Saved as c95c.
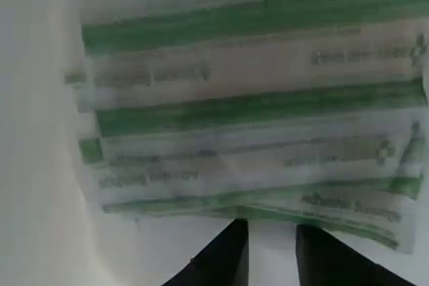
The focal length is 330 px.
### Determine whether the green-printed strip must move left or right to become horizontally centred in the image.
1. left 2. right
1

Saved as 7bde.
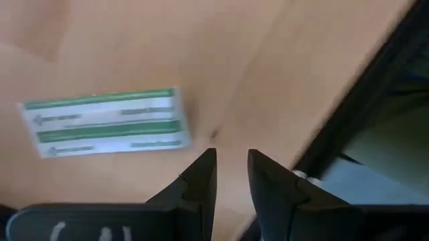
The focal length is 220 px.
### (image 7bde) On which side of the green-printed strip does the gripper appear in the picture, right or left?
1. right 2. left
1

